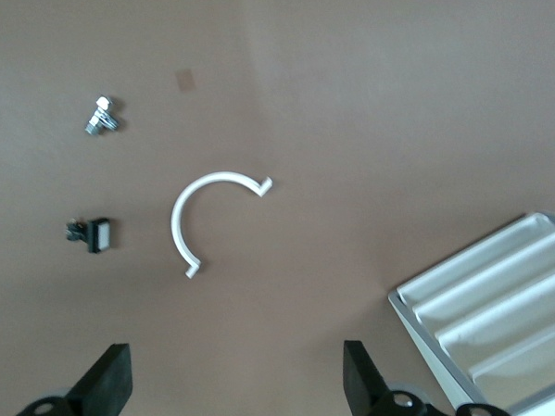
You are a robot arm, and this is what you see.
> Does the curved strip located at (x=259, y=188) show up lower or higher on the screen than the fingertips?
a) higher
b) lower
a
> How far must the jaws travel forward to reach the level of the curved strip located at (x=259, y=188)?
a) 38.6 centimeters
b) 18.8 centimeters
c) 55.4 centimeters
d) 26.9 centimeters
a
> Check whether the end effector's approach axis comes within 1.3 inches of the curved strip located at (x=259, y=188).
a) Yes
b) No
b
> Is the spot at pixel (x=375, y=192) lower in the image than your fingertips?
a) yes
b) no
b
